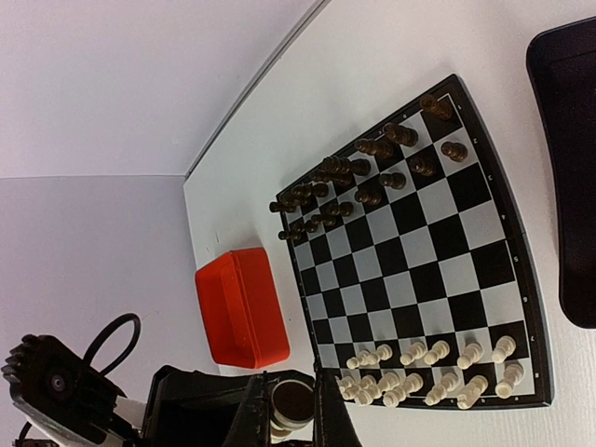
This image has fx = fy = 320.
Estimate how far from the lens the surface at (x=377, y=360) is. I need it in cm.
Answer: around 28.4 cm
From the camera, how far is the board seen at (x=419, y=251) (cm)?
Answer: around 26.7 cm
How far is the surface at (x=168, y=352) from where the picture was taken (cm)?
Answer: around 65.8 cm
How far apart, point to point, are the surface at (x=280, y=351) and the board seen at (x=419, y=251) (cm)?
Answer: around 27.5 cm
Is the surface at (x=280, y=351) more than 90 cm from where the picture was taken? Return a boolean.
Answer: false
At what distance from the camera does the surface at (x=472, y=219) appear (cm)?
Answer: around 22.6 cm
